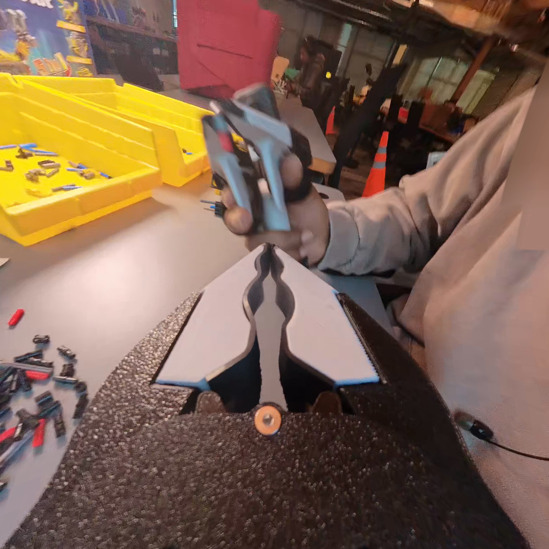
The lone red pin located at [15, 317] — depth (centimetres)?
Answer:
Approximately 19.8cm.
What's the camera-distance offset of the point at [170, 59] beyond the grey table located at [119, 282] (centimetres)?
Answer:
Approximately 225.5cm.
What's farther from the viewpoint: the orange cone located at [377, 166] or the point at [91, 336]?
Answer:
The orange cone located at [377, 166].
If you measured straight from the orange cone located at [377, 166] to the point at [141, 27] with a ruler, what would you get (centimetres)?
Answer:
Approximately 280.9cm.
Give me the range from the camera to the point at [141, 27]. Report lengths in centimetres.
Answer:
Approximately 238.2cm.
